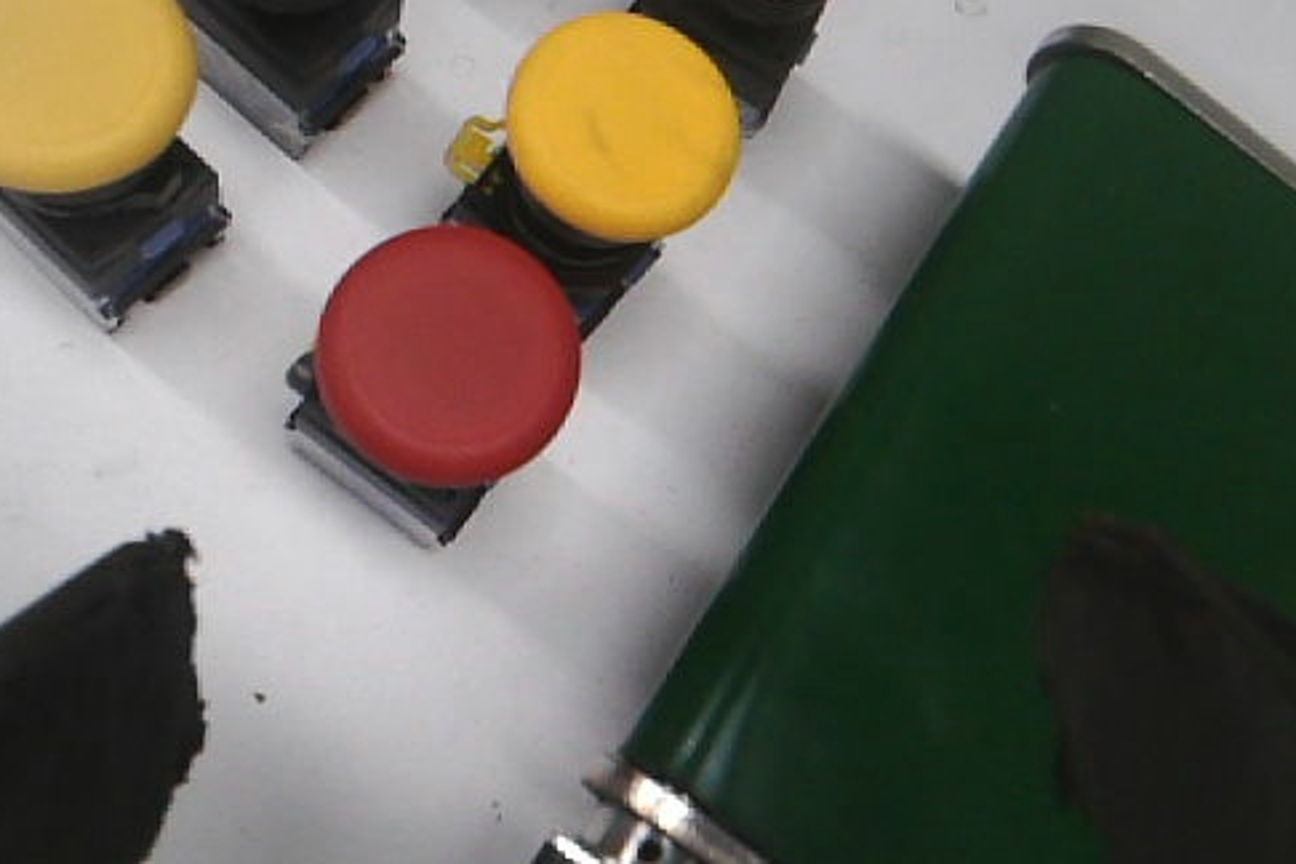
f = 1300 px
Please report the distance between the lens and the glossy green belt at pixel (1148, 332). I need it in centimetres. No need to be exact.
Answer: Approximately 22 cm
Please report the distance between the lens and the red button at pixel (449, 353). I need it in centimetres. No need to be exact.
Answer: Approximately 19 cm
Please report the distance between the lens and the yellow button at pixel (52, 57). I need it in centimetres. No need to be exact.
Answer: Approximately 18 cm
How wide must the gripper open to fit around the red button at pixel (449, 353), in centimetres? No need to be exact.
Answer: Approximately 4 cm
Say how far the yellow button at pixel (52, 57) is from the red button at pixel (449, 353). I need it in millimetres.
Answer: Approximately 69 mm
